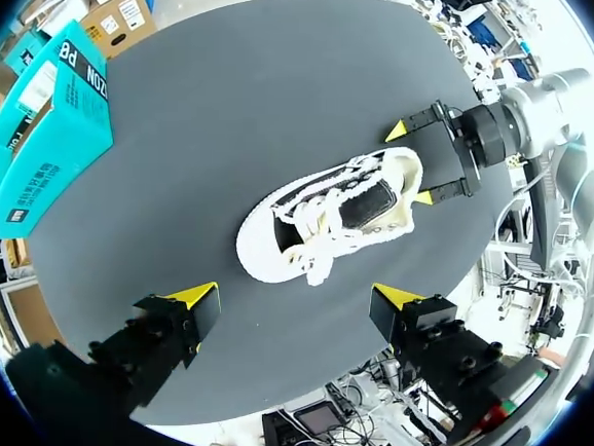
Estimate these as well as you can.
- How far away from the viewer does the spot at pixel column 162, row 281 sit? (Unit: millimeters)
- 243 millimeters
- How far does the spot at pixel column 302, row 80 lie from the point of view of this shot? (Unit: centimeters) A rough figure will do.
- 27 centimeters
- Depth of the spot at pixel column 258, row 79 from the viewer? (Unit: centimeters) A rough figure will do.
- 26 centimeters
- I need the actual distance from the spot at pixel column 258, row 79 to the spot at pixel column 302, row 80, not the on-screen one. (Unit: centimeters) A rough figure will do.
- 7 centimeters
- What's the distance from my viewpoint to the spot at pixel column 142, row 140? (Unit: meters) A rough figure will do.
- 0.23 meters
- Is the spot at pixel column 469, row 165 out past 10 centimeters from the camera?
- yes
